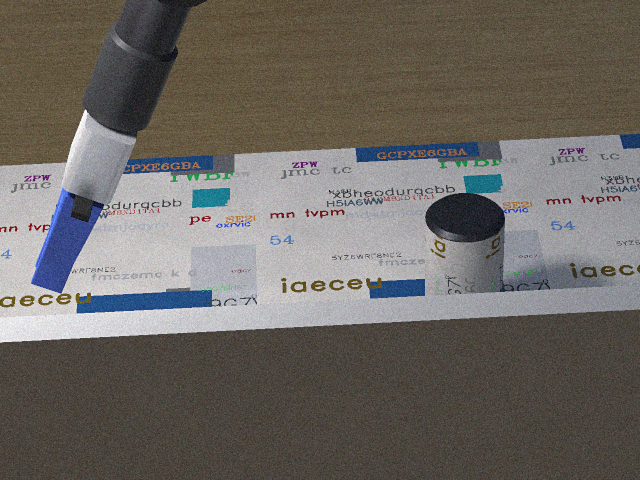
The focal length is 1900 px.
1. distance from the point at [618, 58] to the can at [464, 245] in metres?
Approximately 1.68 meters.
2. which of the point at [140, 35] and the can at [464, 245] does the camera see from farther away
The can at [464, 245] is further.
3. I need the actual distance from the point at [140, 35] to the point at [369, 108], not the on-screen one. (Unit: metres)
About 1.82 meters.
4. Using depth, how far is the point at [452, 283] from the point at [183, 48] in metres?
Close to 1.72 meters.
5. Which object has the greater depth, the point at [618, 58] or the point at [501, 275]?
It's the point at [618, 58].
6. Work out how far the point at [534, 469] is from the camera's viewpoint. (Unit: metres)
1.05 meters or so.
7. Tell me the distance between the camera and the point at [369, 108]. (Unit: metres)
3.07 meters.
